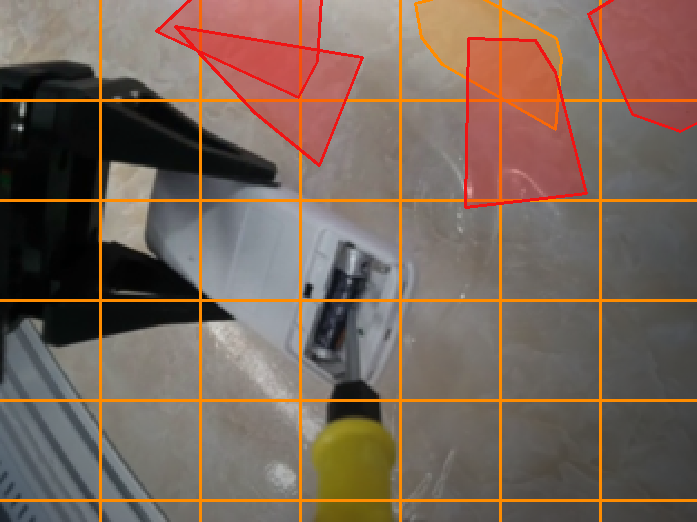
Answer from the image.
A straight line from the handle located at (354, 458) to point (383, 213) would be 221 mm long.
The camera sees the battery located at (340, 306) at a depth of 186 mm.
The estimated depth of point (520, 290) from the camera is 286 mm.
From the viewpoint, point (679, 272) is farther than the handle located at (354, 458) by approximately 155 mm.
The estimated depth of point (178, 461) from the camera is 339 mm.
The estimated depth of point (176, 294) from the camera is 232 mm.
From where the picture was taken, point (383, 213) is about 315 mm away.
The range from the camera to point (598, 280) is 274 mm.
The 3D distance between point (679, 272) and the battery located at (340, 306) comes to 190 mm.
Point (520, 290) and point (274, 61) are 212 mm apart.
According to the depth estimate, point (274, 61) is 351 mm from the camera.
